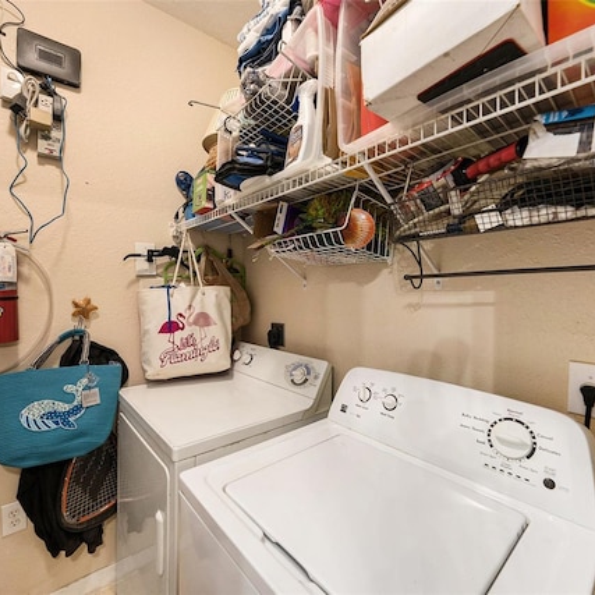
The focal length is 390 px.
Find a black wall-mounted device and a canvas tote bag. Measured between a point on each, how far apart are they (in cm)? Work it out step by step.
Black wall-mounted device: at (48, 57), depth ~ 143.1 cm
Canvas tote bag: at (184, 325), depth ~ 154.1 cm
Offset in the image plane ~ 111.0 cm
Depth offset = 154.1 - 143.1 = 11.0 cm
Straight-line distance = sqrt(offset in the image plane**2 + depth offset**2) = sqrt(111.0**2 + 11.0**2) = 111.5 cm
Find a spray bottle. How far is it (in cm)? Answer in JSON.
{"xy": [304, 127], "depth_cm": 101.9}
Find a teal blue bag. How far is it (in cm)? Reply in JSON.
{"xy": [50, 408], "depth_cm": 134.4}
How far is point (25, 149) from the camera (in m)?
1.421
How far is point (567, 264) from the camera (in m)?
0.926
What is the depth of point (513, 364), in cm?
101.6
